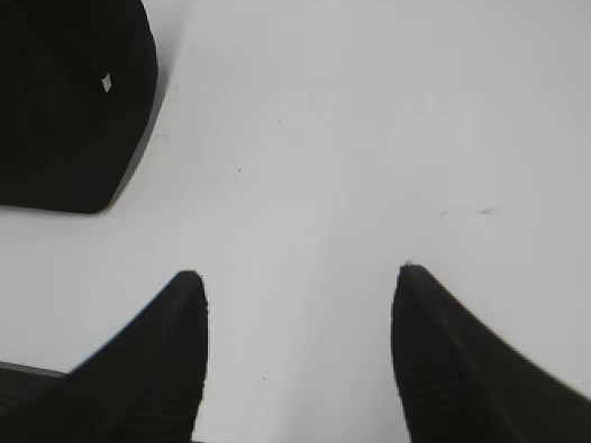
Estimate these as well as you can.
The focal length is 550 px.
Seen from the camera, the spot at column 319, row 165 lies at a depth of 41.3 cm.
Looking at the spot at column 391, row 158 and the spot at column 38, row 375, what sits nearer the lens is the spot at column 38, row 375.
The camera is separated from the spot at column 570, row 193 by 40.0 cm.
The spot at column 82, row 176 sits 35.8 cm from the camera.
